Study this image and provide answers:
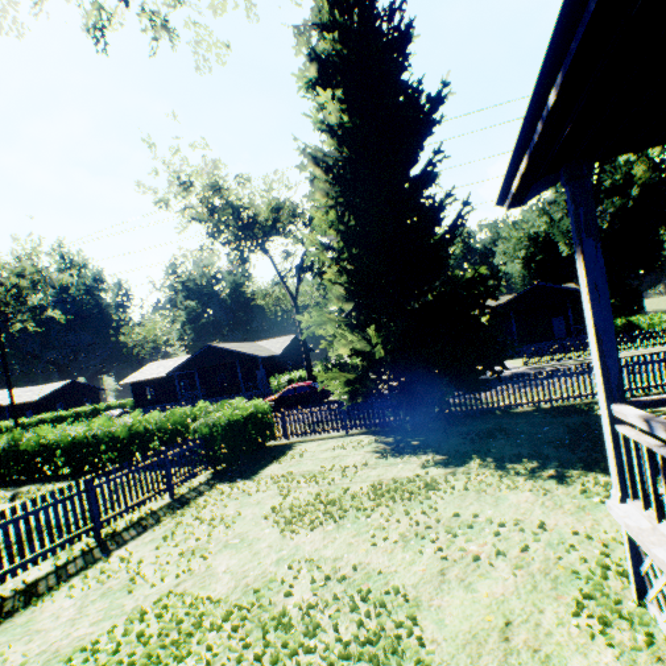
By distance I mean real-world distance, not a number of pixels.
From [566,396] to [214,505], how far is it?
12.0 metres

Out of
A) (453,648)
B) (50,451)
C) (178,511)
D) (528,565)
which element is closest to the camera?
(453,648)

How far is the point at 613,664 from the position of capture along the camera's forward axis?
130 inches

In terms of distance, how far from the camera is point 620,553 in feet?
16.1

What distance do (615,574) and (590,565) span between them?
0.37 m

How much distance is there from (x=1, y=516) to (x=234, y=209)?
103 feet

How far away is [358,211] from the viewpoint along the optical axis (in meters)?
13.7

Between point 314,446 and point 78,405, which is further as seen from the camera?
point 78,405

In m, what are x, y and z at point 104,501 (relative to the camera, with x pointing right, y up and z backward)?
(-5.11, -3.83, -9.40)

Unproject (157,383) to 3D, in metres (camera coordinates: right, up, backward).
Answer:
(-21.42, -6.39, -52.27)

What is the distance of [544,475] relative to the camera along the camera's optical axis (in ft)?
26.2

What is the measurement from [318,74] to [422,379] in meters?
10.6

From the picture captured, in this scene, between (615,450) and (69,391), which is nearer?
(615,450)

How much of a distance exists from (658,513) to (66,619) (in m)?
7.47

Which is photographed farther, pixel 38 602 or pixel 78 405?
pixel 78 405

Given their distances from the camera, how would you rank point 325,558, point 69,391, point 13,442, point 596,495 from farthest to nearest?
point 69,391
point 13,442
point 596,495
point 325,558

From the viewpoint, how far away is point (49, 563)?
8.13 meters

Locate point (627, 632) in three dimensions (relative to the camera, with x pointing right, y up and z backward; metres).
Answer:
(2.75, -2.80, -3.63)

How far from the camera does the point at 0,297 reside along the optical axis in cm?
4627

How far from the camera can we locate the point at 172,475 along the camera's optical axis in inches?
458

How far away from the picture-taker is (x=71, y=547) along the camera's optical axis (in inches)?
339

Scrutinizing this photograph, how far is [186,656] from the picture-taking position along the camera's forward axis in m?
4.46

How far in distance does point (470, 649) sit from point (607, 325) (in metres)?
3.43
